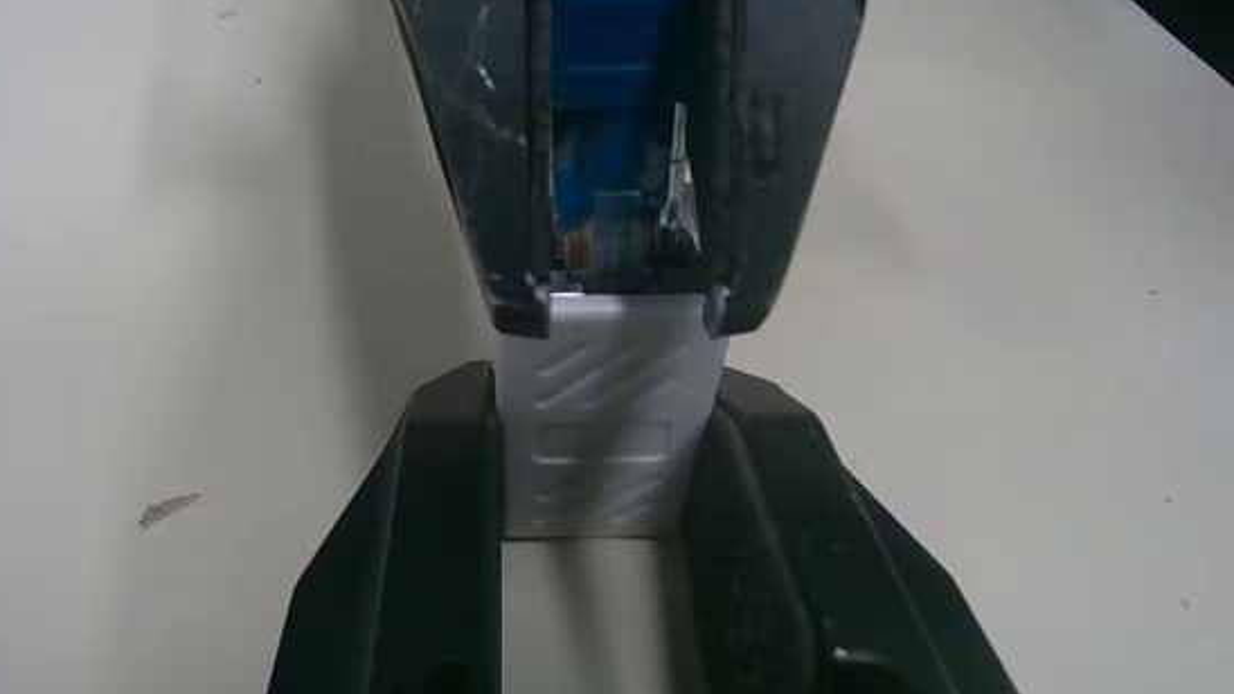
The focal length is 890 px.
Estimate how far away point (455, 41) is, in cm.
6.1
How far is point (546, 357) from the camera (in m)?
0.074
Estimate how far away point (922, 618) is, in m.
0.062
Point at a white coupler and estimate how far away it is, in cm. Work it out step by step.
Location: (604, 422)
Edges: (501, 416), (705, 416)
Apparent size = 705 - 501 = 204 px
Actual size ≈ 1.8 cm
Depth = focal length * actual size / apparent size = 890 * 1.8 / 204 = 7.9 cm
